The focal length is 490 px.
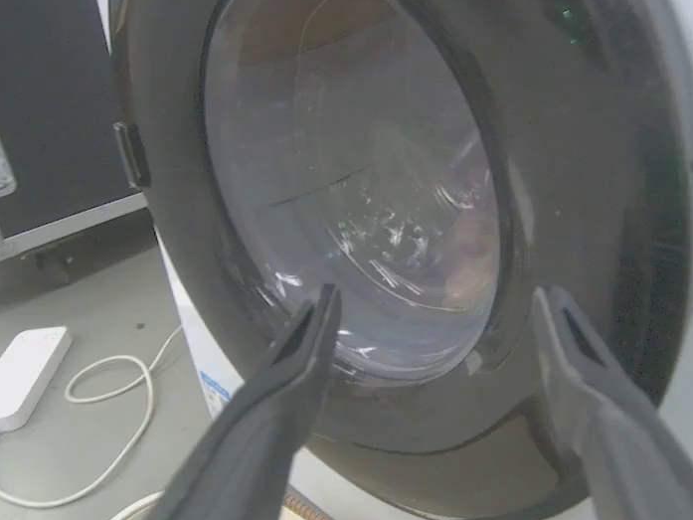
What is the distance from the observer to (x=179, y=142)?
46.3 centimetres

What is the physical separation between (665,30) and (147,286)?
3.946 ft

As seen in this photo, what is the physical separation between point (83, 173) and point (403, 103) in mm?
1000

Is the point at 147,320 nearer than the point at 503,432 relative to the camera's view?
No

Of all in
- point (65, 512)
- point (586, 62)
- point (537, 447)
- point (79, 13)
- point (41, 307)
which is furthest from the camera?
point (41, 307)

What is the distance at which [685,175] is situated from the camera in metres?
0.16

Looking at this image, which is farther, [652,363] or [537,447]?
[537,447]

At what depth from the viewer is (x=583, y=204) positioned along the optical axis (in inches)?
7.30

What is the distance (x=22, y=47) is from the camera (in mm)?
973

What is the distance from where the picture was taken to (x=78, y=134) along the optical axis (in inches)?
43.09

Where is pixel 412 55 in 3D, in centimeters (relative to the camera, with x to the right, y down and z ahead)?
(4.0, -12.6, 30.0)

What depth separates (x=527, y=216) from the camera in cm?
21.2

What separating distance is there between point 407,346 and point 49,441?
27.57 inches

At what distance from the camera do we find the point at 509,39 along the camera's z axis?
19.1 centimetres

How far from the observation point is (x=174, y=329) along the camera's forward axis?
3.435ft

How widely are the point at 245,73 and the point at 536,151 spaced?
10.77 inches

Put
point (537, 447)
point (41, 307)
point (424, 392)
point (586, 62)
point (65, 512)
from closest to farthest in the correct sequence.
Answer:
1. point (586, 62)
2. point (537, 447)
3. point (424, 392)
4. point (65, 512)
5. point (41, 307)

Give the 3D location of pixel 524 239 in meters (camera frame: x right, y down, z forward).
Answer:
(0.082, -0.010, 0.217)

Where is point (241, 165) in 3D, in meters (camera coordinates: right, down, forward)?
(-0.092, -0.084, 0.456)

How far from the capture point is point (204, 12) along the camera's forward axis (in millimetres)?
368

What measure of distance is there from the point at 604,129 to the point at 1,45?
3.611 ft

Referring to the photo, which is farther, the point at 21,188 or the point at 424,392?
the point at 21,188

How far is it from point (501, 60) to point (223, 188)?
0.32 meters
